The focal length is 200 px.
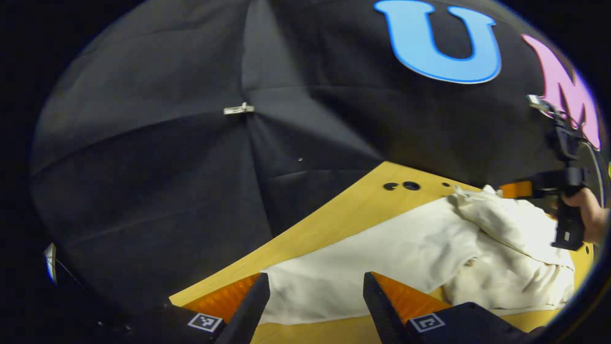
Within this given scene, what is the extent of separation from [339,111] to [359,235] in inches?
17.69

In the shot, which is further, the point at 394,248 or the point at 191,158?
the point at 191,158

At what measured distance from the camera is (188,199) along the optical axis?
527 millimetres

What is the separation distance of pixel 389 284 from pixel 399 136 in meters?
0.538

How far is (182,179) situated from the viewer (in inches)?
20.10

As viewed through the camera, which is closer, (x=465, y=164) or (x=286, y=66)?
(x=465, y=164)

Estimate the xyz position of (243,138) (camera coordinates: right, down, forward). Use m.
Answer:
(-0.201, -0.128, 0.609)

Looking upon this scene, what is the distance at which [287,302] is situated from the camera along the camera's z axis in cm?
19.7

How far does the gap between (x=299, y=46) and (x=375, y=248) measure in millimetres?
689

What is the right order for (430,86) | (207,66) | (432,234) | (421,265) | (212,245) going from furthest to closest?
(212,245) → (207,66) → (430,86) → (432,234) → (421,265)

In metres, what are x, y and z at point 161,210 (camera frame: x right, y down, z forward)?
(-0.448, 0.119, 0.477)

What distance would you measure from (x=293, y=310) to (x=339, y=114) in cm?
59.6

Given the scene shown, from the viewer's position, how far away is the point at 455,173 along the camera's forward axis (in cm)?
47.5

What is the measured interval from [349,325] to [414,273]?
0.133 metres

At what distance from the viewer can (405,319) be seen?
0.061 metres

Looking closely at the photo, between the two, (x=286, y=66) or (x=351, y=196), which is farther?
(x=286, y=66)

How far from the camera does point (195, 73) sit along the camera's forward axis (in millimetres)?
467

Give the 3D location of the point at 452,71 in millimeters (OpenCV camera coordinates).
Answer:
(345, -292, 315)

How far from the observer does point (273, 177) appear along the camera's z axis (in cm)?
65.5

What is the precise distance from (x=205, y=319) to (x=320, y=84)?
0.664 meters

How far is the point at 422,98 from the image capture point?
0.423m

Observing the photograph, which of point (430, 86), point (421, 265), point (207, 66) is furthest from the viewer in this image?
point (207, 66)

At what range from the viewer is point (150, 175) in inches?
17.56
